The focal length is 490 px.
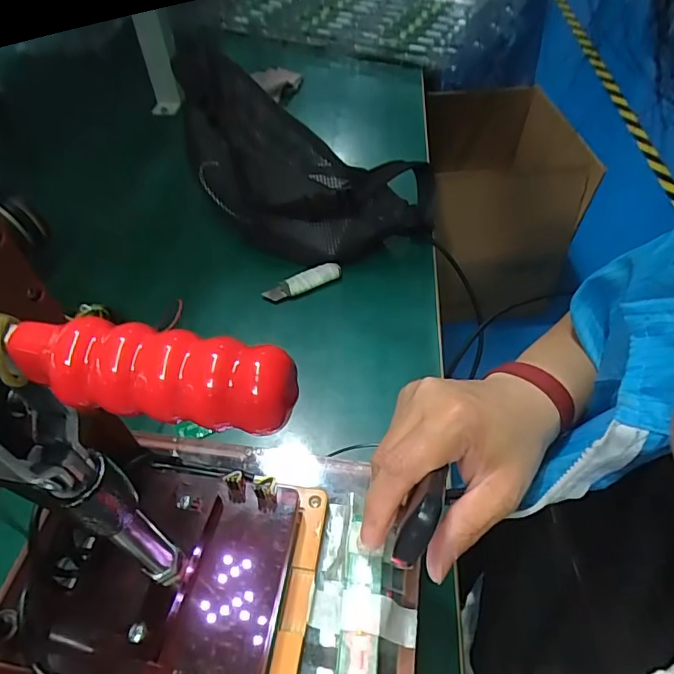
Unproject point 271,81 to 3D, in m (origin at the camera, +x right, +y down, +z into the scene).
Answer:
(-0.103, -0.400, 0.773)

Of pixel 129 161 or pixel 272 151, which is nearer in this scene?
pixel 272 151

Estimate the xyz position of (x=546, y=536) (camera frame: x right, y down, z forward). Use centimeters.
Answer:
(10.9, 10.4, 25.9)

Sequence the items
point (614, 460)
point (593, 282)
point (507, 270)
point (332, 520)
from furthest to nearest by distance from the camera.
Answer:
point (507, 270) > point (593, 282) > point (332, 520) > point (614, 460)

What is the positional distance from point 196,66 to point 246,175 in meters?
0.114

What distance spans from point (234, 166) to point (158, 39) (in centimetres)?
31.5

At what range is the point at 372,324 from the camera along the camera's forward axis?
512 mm

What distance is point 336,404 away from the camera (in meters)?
0.456

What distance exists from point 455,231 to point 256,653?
0.955 meters

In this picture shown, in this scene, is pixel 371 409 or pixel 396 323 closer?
pixel 371 409

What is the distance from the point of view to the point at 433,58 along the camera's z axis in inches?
32.65

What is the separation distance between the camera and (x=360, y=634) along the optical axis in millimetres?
238

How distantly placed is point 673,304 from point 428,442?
12.8cm

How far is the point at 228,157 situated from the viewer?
21.10 inches

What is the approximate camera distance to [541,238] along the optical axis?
1.212 meters

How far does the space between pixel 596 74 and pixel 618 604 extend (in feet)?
8.907

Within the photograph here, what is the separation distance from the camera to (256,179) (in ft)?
1.749

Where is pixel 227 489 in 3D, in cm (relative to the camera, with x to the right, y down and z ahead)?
(-6.3, 8.8, 28.3)

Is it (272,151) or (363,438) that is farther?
(272,151)

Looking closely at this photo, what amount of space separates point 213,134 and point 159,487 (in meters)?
0.396

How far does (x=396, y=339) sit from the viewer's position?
0.512m

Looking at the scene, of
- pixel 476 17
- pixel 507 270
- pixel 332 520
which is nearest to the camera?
pixel 332 520

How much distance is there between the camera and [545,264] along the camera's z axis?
1.298 m
